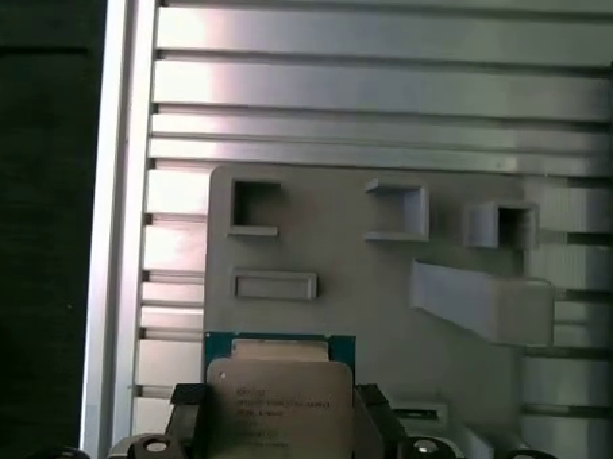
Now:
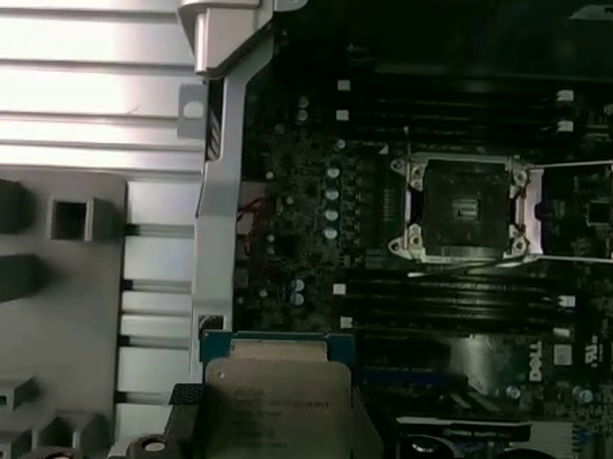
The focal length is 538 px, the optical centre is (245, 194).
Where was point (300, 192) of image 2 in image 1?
out of view
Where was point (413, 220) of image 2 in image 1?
out of view
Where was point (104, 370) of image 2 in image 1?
[509, 381]
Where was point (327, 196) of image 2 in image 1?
out of view
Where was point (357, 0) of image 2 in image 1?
out of view
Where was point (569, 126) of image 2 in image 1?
out of view
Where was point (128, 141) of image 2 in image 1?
[519, 145]
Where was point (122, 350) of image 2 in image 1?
[521, 360]
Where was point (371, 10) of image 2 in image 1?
out of view
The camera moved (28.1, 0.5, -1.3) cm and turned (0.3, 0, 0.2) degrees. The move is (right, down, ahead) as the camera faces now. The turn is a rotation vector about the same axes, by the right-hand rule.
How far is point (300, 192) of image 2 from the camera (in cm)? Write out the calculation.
Match in image 1: out of view, so can't triangulate
Estimated depth ~ 36.7 cm
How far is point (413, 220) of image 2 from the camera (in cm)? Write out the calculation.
Match in image 1: out of view, so can't triangulate
Estimated depth ~ 36.2 cm
